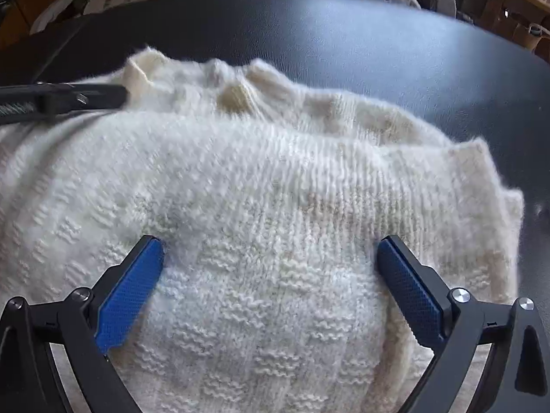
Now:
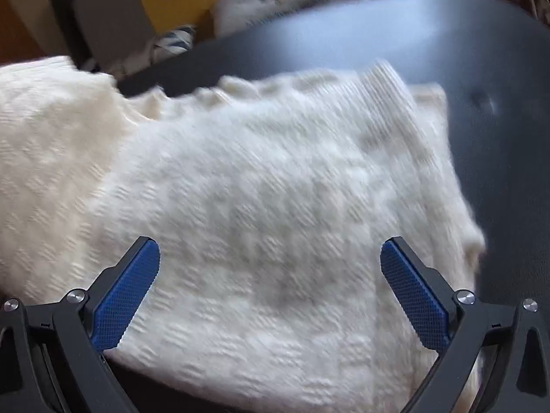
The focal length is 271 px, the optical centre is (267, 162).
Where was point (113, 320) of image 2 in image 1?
on the gripper
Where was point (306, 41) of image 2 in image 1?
[362, 55]
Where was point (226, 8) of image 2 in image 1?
out of view
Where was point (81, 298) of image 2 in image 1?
on the gripper
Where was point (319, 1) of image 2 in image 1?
out of view
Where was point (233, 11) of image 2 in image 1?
out of view
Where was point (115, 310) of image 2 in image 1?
on the gripper
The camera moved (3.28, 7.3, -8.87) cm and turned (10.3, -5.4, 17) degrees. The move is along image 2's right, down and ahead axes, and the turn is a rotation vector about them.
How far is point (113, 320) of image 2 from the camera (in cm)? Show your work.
Match in image 1: it moves with the camera, so can't triangulate
Estimated depth ≈ 6.5 cm
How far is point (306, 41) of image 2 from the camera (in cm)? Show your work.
Match in image 1: (362, 55)
Lens distortion: too large to triangulate
Estimated depth ≈ 32.8 cm
